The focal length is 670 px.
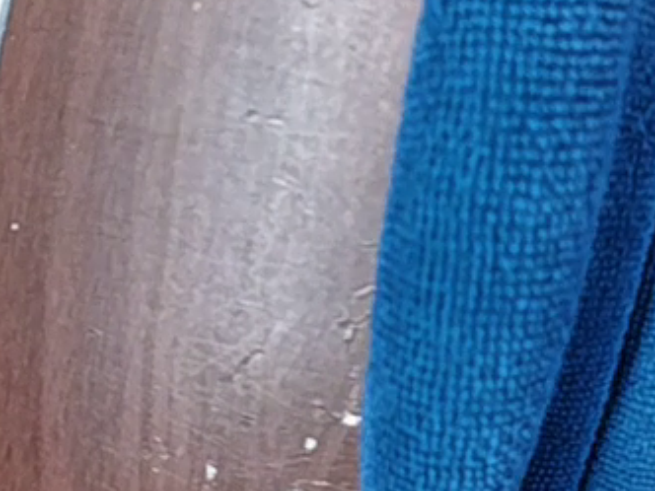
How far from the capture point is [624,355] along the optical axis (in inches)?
3.69

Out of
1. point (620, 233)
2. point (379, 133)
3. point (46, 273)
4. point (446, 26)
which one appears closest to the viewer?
point (446, 26)

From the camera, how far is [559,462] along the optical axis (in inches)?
3.70

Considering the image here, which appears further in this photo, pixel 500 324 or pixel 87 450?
pixel 87 450

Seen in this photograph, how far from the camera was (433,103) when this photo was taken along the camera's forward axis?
60 millimetres

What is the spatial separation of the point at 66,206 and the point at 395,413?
0.299ft

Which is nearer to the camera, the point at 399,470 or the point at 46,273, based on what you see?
the point at 399,470

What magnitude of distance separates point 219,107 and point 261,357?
45mm

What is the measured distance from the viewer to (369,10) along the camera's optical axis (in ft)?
0.350

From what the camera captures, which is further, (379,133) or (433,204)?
(379,133)

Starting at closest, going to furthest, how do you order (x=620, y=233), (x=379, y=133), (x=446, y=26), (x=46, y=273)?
(x=446, y=26), (x=620, y=233), (x=379, y=133), (x=46, y=273)

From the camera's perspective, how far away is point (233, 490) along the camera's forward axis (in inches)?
4.86

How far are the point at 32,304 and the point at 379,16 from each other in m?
0.094

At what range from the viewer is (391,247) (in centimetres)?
6.6

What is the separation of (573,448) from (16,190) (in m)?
0.120

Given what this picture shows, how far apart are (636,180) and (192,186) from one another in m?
0.076

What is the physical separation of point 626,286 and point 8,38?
13.3cm

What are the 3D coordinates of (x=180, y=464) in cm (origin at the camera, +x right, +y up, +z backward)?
(-3.0, -4.3, -12.7)

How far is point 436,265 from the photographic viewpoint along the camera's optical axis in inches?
2.43

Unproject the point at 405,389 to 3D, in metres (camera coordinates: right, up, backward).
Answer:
(0.008, -0.015, -0.066)

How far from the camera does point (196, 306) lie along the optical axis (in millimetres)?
122

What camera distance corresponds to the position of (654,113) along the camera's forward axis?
0.083 meters

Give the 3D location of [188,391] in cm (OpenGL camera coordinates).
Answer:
(-2.7, -2.8, -12.4)
